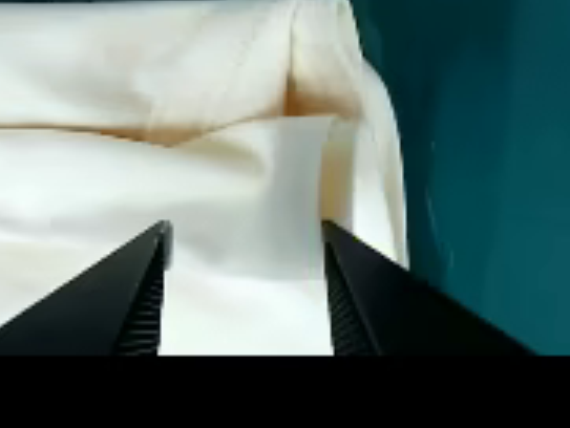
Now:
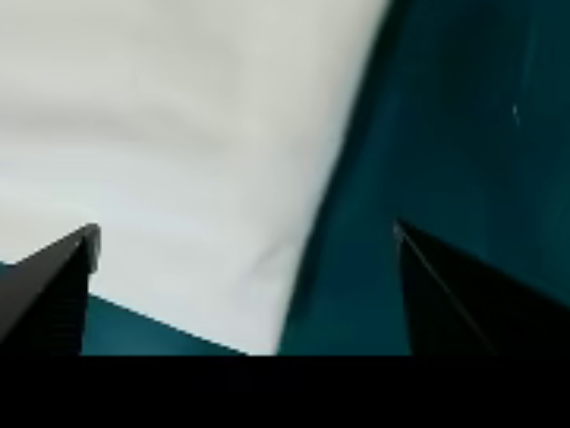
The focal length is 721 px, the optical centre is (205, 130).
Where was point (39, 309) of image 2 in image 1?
on the gripper
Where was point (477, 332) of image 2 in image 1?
on the gripper
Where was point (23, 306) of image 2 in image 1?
on the gripper
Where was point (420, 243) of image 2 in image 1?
on the gripper
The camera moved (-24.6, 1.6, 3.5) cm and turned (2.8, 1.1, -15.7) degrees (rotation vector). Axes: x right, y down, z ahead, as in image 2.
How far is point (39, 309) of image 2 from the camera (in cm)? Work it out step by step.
Same point in image 1: it moves with the camera, so can't triangulate
Depth by eye ≈ 13.3 cm
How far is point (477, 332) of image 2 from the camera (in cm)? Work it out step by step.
Same point in image 1: it moves with the camera, so can't triangulate
Depth by eye ≈ 12.1 cm
